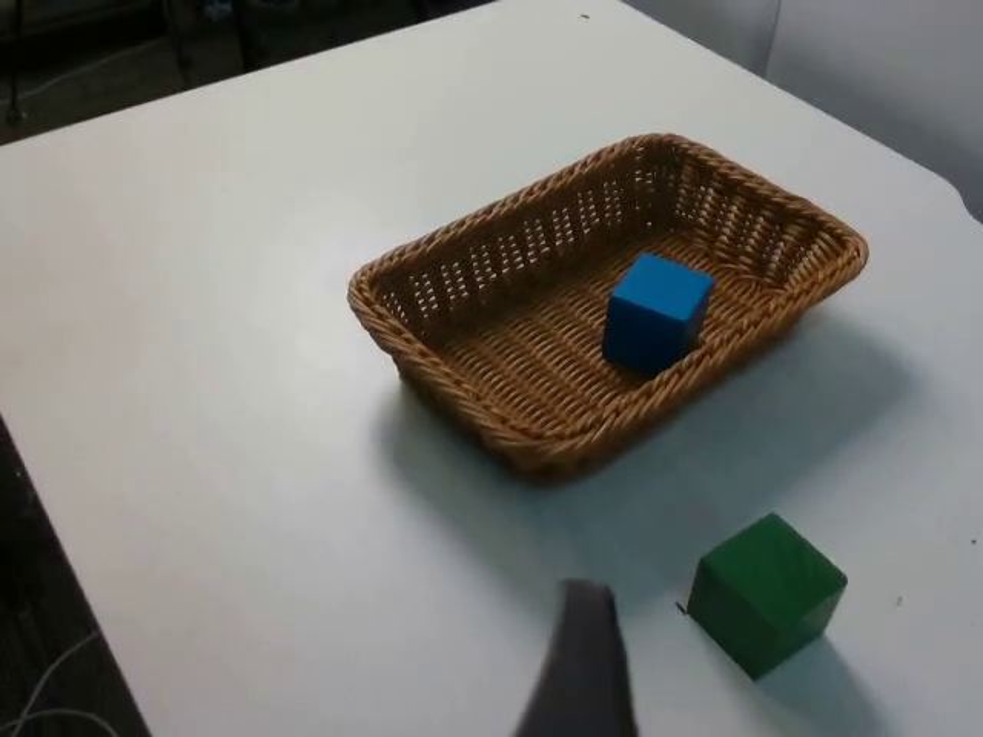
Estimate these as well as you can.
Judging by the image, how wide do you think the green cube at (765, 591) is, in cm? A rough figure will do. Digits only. 7
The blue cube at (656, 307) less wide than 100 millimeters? yes
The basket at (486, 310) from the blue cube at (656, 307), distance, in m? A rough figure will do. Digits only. 0.13
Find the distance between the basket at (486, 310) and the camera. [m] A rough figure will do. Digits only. 0.63
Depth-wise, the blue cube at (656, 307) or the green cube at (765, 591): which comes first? green cube
